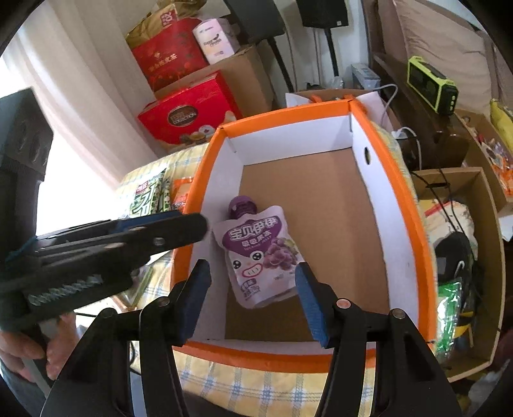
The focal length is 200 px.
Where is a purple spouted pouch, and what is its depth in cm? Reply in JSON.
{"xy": [262, 255], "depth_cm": 17.4}
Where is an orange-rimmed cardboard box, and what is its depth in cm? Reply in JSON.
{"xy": [319, 161], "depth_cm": 24.4}
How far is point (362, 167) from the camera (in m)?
0.20
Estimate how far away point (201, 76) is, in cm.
51.7
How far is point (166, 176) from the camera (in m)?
0.35
